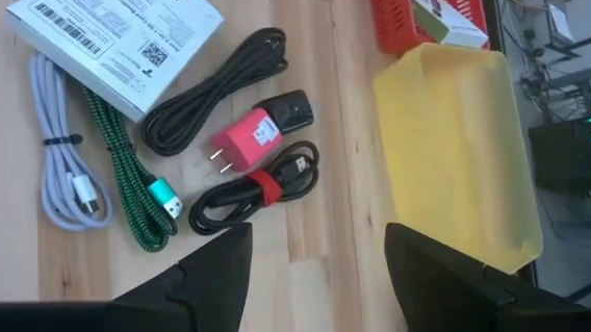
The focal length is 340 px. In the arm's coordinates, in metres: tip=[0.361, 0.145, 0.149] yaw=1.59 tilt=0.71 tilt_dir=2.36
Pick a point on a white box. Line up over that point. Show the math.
White box: pixel (116, 37)
Spot straight below the gripper: (191, 223)
Error right in the picture ≈ -0.055 m
Error up in the picture ≈ 0.114 m
Picture right, in the arm's axes = (cos(yaw), sin(yaw)) = (cos(1.59), sin(1.59)) = (-0.019, 1.000)
Picture up, in the arm's axes = (-sin(yaw), cos(yaw)) = (-1.000, -0.019)
Move = error right × picture right + error up × picture up = -0.055 × (-0.019, 1.000) + 0.114 × (-1.000, -0.019) = (-0.113, -0.057) m
New position = tip + move = (0.361, 0.145) + (-0.113, -0.057) = (0.248, 0.088) m
Distance to move = √((-0.113)² + (-0.057)²) = 0.127 m
Already lined up (within 0.02 m)? 0.127 ≥ 0.02, so no
